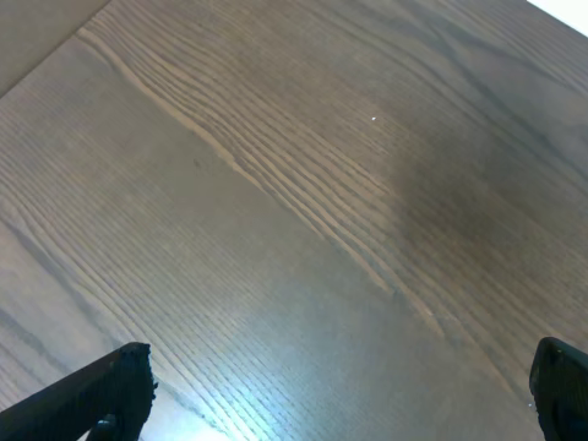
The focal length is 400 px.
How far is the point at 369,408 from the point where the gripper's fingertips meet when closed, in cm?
27.9

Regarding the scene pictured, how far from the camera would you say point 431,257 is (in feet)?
1.19

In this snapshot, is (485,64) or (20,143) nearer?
(485,64)

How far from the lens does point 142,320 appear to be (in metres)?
0.38

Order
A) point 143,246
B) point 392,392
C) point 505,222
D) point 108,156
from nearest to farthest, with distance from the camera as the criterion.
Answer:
1. point 392,392
2. point 505,222
3. point 143,246
4. point 108,156

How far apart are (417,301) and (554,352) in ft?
0.93

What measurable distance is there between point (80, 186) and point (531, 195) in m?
0.45

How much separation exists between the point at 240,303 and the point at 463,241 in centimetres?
21.6

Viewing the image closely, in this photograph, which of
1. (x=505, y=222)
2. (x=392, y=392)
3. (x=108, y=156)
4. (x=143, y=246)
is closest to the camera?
(x=392, y=392)

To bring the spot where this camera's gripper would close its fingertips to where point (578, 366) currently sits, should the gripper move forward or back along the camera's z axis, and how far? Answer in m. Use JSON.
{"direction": "back", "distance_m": 0.023}

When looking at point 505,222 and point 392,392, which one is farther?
point 505,222

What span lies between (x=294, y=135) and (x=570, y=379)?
358 mm

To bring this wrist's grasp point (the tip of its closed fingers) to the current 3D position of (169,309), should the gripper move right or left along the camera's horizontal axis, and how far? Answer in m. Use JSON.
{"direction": "left", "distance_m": 0.121}

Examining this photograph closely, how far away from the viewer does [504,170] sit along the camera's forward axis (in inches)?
14.77

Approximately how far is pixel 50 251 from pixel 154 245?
0.331ft

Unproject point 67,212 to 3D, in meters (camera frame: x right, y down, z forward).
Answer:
(-0.220, -0.008, 0.412)

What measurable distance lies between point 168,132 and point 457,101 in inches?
11.85

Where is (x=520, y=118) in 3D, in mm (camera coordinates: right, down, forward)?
(232, -105, 387)

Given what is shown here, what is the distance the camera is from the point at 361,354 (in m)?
0.35

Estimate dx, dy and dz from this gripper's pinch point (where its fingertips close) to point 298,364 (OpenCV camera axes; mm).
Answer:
(-4, 93, 257)

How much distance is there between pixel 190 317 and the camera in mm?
373

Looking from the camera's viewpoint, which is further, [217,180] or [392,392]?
[217,180]

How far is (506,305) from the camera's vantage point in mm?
344

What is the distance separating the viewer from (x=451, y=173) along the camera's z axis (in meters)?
0.38

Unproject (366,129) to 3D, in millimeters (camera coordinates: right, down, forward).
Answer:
(75, -93, 401)

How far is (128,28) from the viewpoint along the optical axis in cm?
46.1

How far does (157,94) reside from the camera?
1.429ft
